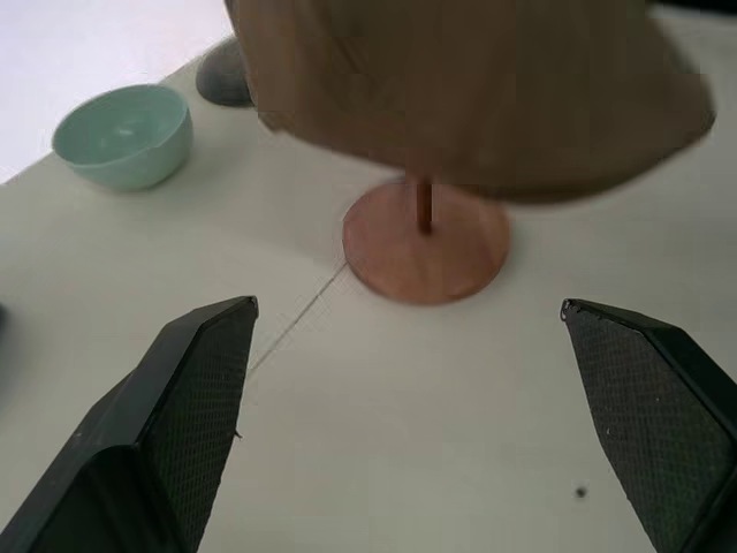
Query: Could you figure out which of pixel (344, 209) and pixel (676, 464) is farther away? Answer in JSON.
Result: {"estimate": "pixel (344, 209)"}
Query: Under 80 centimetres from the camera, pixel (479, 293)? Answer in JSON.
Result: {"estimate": true}
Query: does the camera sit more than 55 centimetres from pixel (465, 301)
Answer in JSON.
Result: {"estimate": false}
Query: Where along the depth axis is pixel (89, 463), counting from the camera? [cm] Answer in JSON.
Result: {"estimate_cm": 5.5}
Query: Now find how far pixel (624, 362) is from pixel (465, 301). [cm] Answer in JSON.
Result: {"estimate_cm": 24.8}
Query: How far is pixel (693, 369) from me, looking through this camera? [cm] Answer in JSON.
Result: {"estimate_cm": 6.8}
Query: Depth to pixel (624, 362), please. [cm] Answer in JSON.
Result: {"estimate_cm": 8.1}
